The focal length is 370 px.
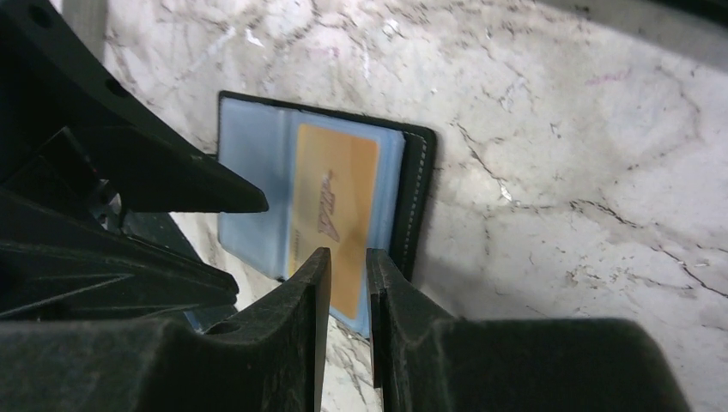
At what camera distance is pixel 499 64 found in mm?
126

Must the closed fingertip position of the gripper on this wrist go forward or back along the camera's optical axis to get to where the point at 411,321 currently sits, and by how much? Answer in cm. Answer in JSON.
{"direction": "back", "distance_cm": 7.4}

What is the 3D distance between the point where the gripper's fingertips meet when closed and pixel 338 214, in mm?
31

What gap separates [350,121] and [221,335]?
0.118 meters

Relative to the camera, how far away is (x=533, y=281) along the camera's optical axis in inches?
5.14

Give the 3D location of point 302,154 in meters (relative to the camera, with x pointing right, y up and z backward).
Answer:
(-0.032, 0.027, -0.186)

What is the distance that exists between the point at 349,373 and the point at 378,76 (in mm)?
153

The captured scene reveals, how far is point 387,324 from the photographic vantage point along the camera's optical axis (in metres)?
0.080

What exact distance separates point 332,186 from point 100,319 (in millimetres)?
112

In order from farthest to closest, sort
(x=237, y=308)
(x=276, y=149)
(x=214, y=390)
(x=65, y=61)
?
1. (x=237, y=308)
2. (x=276, y=149)
3. (x=65, y=61)
4. (x=214, y=390)

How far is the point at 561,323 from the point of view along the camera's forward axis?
0.034m

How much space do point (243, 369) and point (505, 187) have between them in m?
0.110

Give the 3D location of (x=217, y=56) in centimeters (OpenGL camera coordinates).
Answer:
(-9.5, 9.7, -23.5)

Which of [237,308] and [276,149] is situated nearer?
[276,149]

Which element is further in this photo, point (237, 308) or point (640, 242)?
point (237, 308)

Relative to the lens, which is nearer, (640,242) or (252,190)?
(640,242)

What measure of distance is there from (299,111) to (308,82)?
1.5 centimetres

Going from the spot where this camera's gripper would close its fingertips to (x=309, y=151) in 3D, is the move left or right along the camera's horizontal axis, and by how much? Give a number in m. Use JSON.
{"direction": "left", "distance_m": 0.021}

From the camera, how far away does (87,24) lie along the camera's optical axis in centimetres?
34.0

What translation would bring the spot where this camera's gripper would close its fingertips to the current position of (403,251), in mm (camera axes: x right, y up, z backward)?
(22, 0, -7)

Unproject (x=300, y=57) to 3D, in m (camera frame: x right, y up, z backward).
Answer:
(-0.033, 0.076, -0.187)

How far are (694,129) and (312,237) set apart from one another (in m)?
0.152

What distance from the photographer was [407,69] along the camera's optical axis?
0.149 metres

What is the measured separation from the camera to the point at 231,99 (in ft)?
0.718

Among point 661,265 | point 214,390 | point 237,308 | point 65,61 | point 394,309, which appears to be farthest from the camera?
point 237,308

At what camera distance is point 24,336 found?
1.30 inches

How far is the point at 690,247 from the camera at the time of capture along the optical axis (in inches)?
3.99
